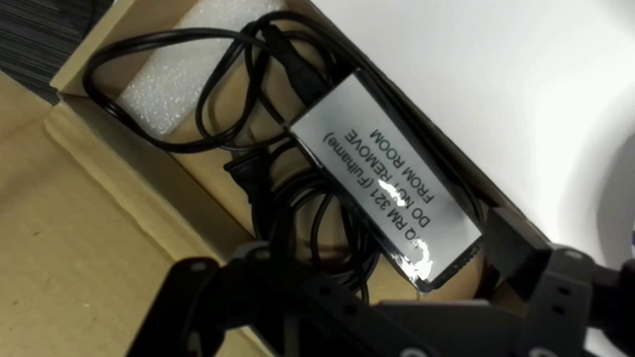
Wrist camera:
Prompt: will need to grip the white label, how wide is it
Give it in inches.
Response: 1.5 in.

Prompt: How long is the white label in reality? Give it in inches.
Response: 4.0 in.

